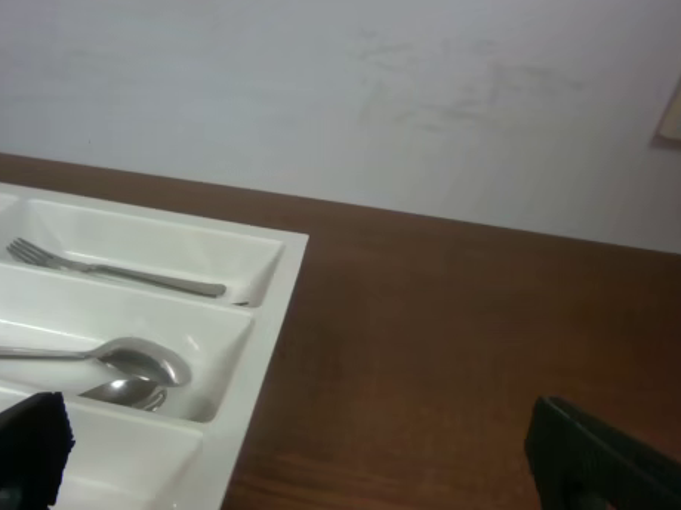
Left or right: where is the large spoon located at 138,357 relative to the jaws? left
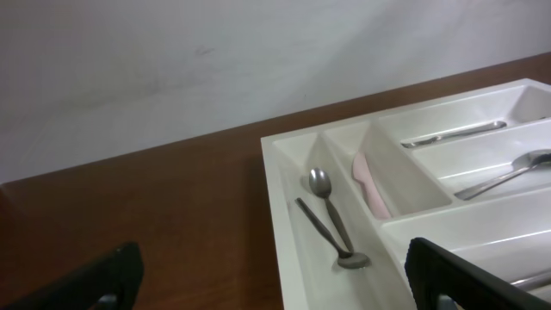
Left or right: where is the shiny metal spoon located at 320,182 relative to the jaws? right
